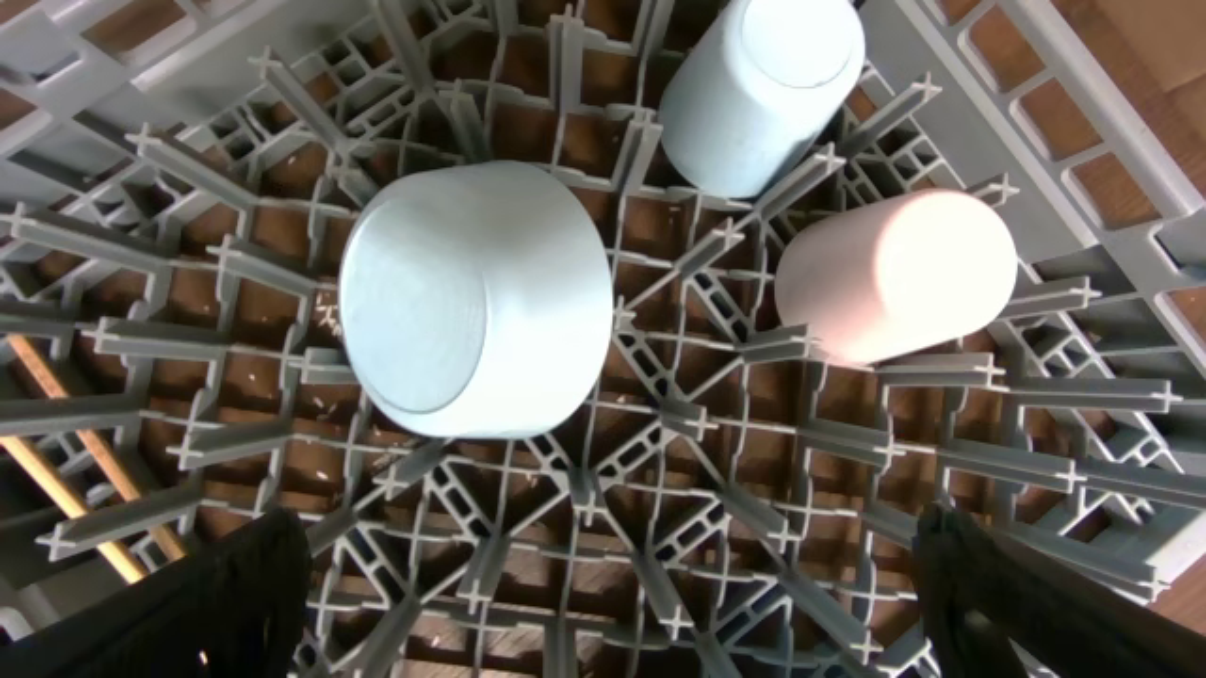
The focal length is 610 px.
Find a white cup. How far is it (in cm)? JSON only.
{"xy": [475, 275], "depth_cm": 20.6}
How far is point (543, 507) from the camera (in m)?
0.302
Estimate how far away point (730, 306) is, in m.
0.316
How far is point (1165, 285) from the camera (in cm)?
26.8
